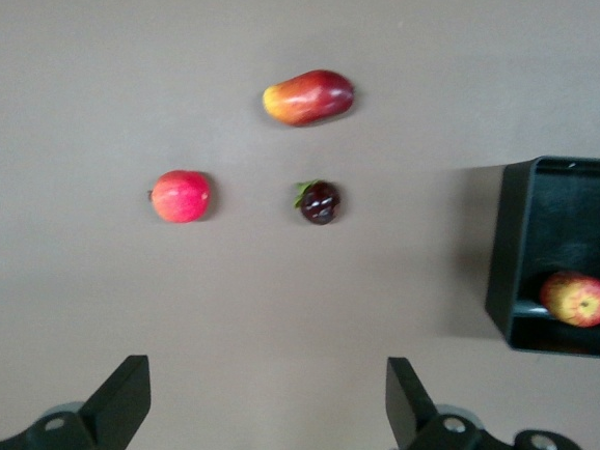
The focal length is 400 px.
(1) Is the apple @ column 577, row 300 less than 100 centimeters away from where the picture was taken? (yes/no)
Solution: Yes
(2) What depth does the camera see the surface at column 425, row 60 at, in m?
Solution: Maybe 0.554 meters.
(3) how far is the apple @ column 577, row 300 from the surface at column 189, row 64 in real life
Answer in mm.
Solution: Approximately 618 millimeters.
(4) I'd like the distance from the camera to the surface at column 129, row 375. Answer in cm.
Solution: The surface at column 129, row 375 sits about 13.2 centimeters away.
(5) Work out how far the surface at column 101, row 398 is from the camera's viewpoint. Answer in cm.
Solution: Roughly 11.7 centimeters from the viewpoint.
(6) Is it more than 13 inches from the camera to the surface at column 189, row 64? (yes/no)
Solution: Yes
